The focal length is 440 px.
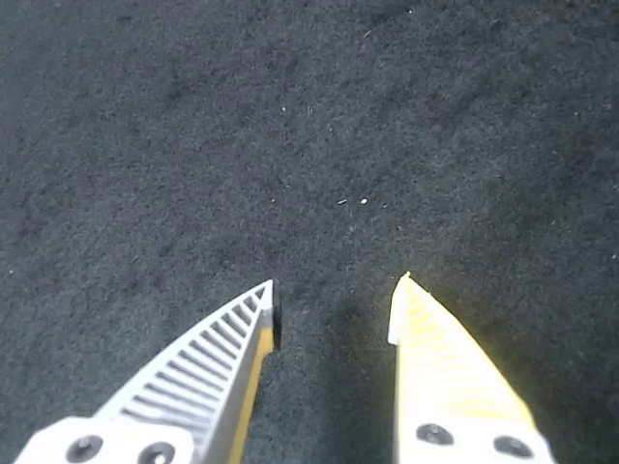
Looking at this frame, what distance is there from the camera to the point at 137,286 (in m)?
0.17

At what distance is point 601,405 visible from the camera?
0.13 meters

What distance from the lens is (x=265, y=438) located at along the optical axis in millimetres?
144

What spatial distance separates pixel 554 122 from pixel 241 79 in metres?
0.12

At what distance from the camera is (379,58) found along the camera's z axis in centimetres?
17.0

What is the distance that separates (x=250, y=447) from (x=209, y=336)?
0.211 ft

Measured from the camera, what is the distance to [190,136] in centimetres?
17.6

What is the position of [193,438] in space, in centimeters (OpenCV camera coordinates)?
(-1.9, 3.5, 7.3)

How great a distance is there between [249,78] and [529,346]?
141 millimetres

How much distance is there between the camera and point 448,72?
0.16 metres

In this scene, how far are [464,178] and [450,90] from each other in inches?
1.37

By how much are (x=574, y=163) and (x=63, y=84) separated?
208 millimetres

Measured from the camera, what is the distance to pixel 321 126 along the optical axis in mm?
167

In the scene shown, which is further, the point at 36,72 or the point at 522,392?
the point at 36,72

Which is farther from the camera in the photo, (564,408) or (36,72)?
(36,72)

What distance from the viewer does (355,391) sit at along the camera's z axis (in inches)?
5.61

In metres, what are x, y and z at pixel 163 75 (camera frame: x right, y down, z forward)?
(-0.061, -0.065, 0.184)

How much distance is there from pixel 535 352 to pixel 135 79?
183 millimetres

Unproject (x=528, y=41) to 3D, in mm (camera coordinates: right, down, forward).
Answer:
(81, -71, 162)

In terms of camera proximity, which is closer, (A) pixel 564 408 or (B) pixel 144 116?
(A) pixel 564 408

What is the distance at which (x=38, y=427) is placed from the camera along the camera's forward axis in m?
0.17
